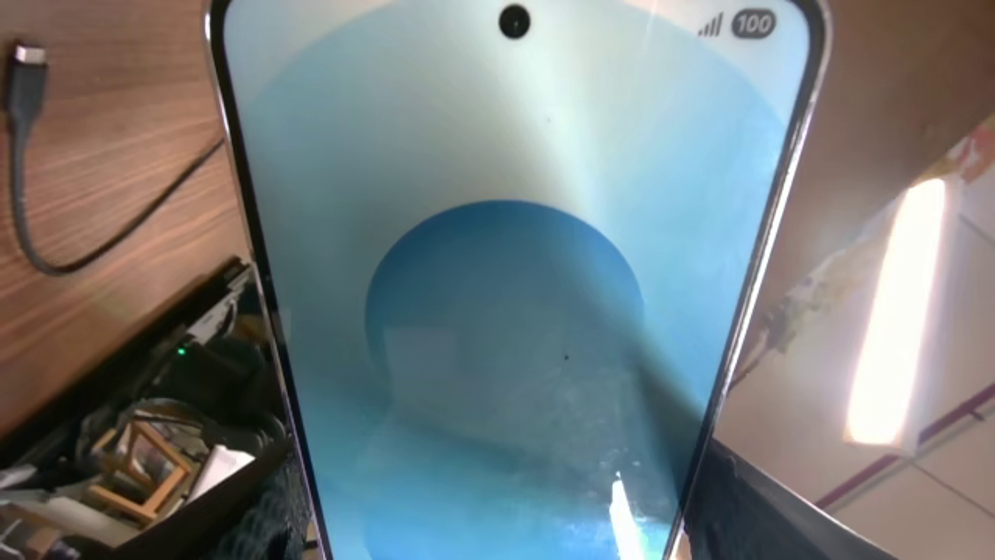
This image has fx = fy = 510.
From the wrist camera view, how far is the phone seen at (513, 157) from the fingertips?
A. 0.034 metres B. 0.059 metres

B. 0.059 metres

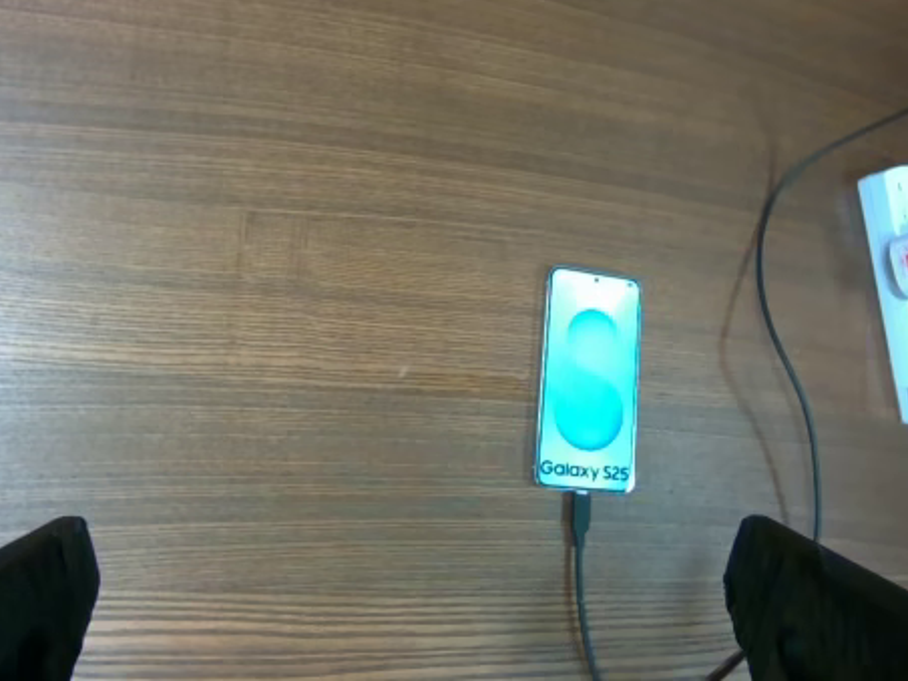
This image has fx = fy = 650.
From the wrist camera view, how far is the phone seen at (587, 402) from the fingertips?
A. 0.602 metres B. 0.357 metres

B. 0.357 metres

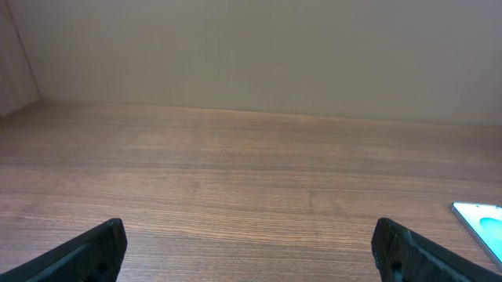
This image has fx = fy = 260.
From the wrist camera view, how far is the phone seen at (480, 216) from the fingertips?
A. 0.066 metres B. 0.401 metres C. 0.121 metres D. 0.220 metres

B. 0.401 metres

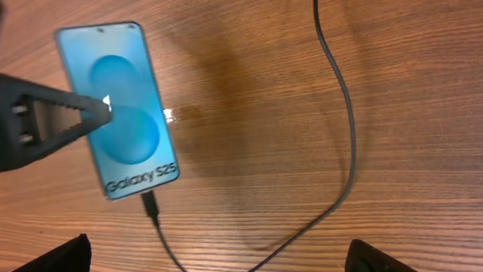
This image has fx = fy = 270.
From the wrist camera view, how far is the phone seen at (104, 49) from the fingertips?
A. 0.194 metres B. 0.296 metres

A. 0.194 metres

